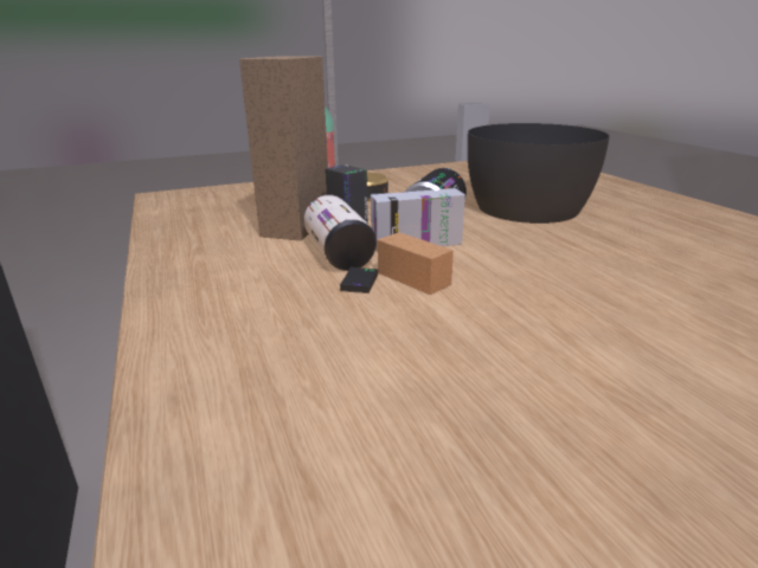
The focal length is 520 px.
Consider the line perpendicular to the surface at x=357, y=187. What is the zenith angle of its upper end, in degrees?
around 90°
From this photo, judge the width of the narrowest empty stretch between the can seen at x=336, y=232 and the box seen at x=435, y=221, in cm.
around 1.6 cm
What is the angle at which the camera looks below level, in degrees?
around 25°
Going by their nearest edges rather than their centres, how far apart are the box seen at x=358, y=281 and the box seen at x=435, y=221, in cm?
around 7.2 cm
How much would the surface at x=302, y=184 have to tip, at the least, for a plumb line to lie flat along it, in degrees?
around 1°
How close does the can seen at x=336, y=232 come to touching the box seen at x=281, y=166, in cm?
around 1.2 cm
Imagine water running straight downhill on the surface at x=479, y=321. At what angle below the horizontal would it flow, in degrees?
around 0°
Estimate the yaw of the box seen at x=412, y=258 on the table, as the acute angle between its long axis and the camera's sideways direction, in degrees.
around 46°
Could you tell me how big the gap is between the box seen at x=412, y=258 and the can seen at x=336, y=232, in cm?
around 1.3 cm
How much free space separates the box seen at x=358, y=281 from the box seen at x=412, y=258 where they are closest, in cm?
around 0.5 cm
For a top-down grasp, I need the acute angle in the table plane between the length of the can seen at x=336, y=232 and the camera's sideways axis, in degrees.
around 71°
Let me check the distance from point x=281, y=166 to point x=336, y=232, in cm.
around 15.7 cm
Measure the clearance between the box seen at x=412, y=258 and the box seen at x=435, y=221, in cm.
around 4.6 cm
